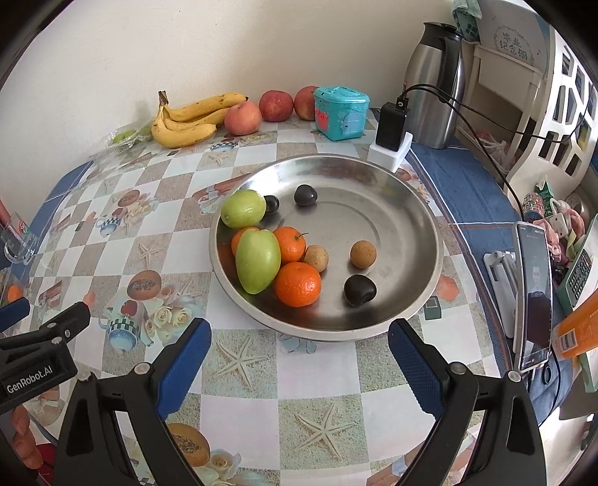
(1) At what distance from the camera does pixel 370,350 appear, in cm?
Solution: 17.4 centimetres
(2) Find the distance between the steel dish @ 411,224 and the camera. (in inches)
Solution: 9.1 inches
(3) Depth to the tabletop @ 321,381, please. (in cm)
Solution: 16.2 centimetres
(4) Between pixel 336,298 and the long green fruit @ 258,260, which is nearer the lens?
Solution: the long green fruit @ 258,260
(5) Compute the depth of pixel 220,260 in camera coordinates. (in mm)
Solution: 193 millimetres
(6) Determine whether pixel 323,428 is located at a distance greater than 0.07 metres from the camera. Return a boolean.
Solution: true
